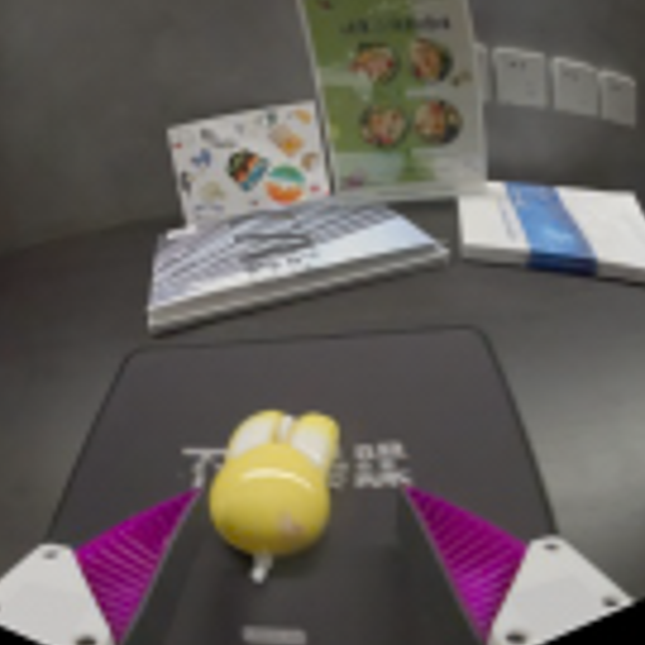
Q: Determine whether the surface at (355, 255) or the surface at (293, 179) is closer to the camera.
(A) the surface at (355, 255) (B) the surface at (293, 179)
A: A
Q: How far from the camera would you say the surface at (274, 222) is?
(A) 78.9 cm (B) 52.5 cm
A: B
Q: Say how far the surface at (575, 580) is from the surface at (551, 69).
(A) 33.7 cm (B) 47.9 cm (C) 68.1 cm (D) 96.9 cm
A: C
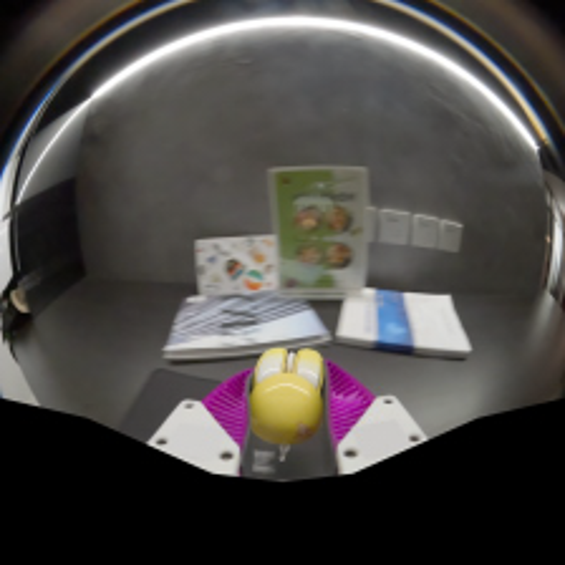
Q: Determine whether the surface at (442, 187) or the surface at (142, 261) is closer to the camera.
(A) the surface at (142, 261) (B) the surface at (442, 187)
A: B
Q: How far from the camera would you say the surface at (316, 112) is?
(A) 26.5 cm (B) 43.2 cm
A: B
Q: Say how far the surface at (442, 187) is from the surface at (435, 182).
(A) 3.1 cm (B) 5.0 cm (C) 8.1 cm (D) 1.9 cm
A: A
